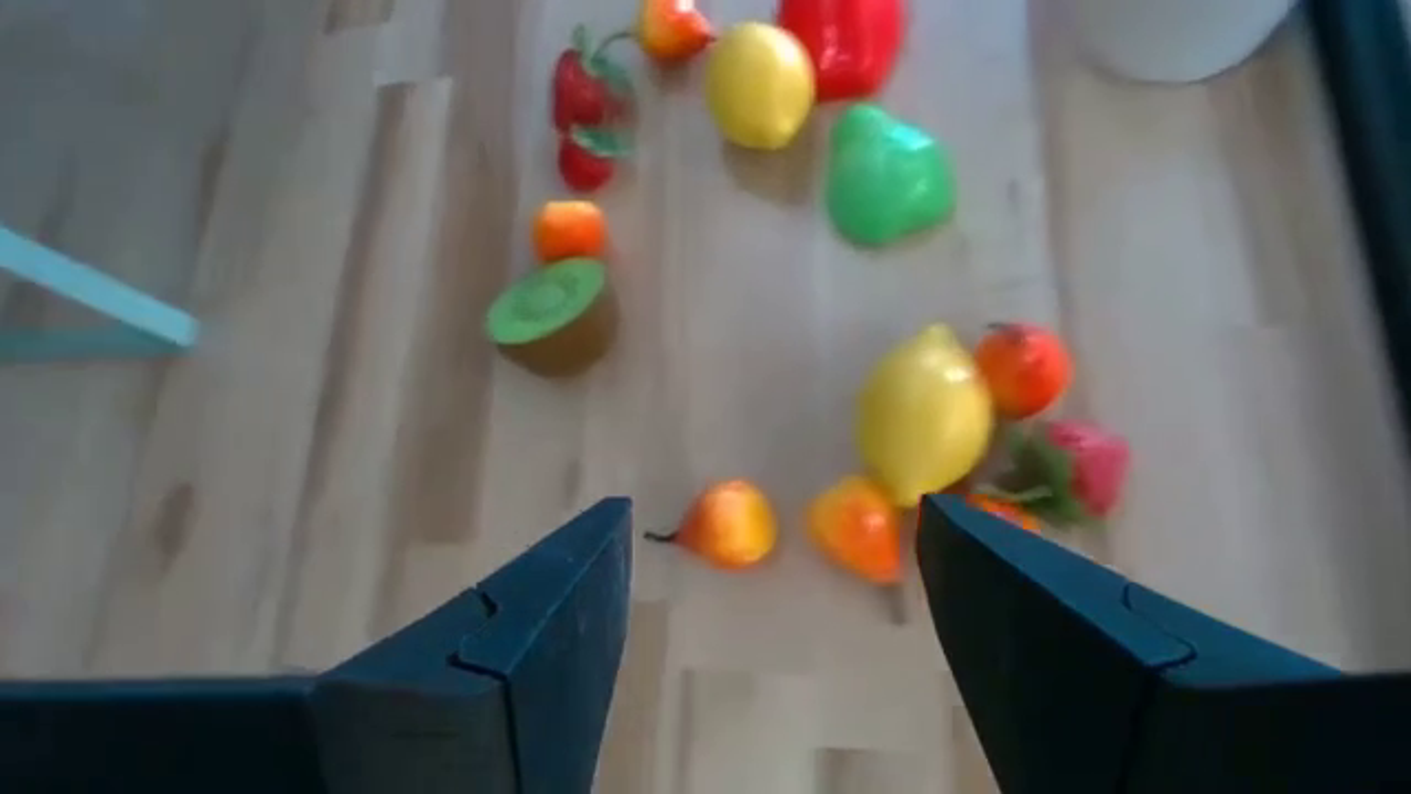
the orange fruit width across (millimeters) = 28
the small orange pear at x=728, y=526 to the yellow lemon at x=922, y=413 straight line (millimeters) = 72
